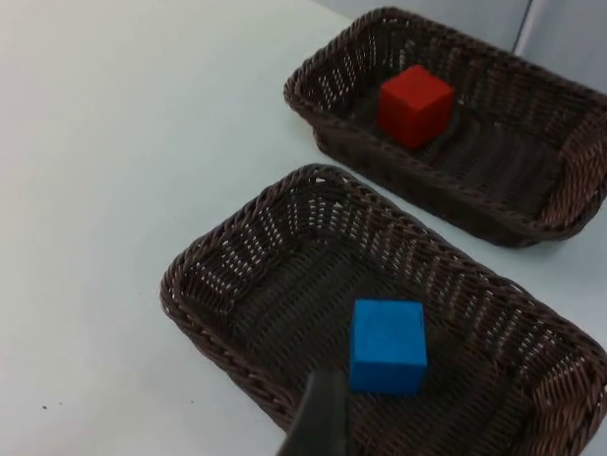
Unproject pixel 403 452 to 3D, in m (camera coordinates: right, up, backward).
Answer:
(0.069, -0.155, -0.413)

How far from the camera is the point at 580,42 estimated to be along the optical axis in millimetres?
581

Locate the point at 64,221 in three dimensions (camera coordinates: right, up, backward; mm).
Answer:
(-219, 6, -553)

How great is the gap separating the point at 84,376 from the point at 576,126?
48.8cm

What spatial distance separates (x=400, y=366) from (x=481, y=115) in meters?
0.324

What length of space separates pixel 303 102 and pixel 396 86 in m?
0.091

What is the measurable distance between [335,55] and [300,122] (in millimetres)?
79

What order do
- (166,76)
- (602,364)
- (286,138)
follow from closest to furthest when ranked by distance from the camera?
1. (602,364)
2. (286,138)
3. (166,76)

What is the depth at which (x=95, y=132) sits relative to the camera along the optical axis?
0.626 metres

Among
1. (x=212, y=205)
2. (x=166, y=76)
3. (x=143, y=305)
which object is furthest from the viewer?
(x=166, y=76)

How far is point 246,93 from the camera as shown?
0.669 m

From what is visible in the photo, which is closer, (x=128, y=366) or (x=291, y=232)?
(x=128, y=366)

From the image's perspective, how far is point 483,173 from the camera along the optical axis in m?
0.570

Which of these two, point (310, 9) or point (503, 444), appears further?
point (310, 9)

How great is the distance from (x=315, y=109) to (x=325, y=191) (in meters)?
0.082

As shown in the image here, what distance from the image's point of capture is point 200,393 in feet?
1.483

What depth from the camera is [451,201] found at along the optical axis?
51.1 cm

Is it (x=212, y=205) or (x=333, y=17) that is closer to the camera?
(x=212, y=205)

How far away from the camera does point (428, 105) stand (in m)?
0.552

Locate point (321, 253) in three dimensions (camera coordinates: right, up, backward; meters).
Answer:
(0.015, -0.022, -0.516)

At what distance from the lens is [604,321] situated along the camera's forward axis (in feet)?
1.629

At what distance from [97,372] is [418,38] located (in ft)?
1.473

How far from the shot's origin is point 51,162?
1.967 feet
